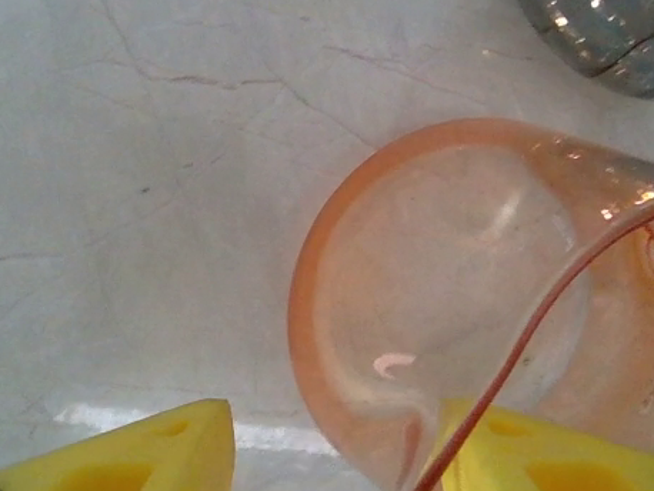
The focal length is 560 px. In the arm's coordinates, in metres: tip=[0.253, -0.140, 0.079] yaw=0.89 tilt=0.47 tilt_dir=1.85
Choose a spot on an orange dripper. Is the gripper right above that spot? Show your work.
Orange dripper: at (454, 287)
Spot straight below the gripper: (269, 329)
Error right in the image: about 0.056 m
Error up in the image: about 0.008 m
Image right, in the arm's axes = (cos(yaw), sin(yaw)) = (cos(0.89), sin(0.89)) = (0.629, 0.777)
Image up, in the arm's axes = (-sin(yaw), cos(yaw)) = (-0.777, 0.629)
Move = error right * image right + error up * image up = 0.056 * (0.629, 0.777) + 0.008 * (-0.777, 0.629) = (0.029, 0.049) m
Goal = tip + move = (0.253, -0.140) + (0.029, 0.049) = (0.282, -0.091) m
Distance to move = sqrt(0.029^2 + 0.049^2) = 0.057 m
Lined up (within 0.02 m)? 0.057 >= 0.02, so no
